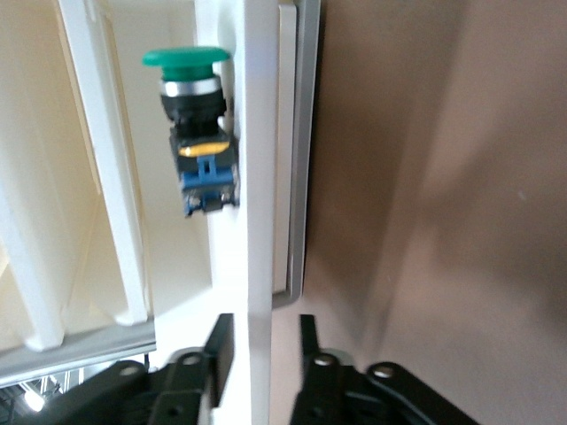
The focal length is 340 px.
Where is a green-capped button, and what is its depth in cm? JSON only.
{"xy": [183, 64], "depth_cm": 14.5}
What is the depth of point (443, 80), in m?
0.153
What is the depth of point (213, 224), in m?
0.261
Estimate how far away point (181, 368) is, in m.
0.113
